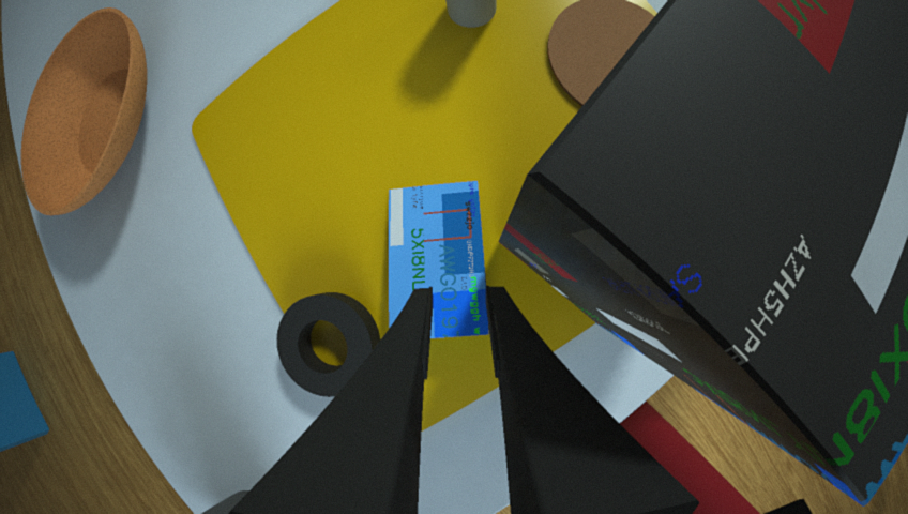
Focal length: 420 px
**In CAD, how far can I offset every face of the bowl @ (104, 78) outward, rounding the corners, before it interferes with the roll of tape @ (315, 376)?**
17.7 cm

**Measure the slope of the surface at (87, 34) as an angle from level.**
67°

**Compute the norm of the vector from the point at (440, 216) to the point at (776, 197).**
20.6 cm

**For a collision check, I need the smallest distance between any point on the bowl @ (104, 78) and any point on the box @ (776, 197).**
26.7 cm

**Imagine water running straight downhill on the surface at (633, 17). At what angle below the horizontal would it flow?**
0°

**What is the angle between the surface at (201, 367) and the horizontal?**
0°

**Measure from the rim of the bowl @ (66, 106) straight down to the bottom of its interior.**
5.0 cm

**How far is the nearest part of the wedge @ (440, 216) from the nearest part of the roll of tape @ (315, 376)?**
1.3 cm

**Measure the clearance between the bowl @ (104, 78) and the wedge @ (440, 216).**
20.1 cm

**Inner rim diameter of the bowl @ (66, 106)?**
17.2 cm

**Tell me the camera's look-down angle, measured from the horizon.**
85°

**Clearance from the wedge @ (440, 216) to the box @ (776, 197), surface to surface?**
0.9 cm

